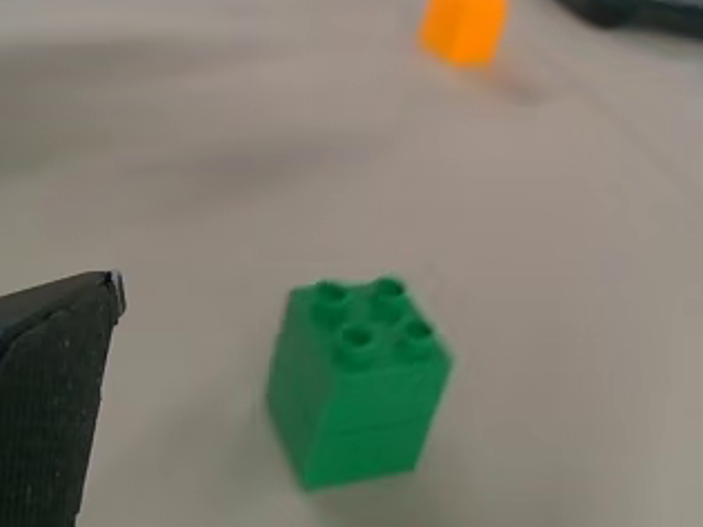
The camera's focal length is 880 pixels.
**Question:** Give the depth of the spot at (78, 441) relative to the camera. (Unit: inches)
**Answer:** 3.6 in or so.

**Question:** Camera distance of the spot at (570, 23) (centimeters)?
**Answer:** Roughly 60.7 cm from the viewpoint.

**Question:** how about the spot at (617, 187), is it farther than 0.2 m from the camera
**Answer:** Yes.

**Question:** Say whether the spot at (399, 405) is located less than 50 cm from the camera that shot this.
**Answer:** Yes.

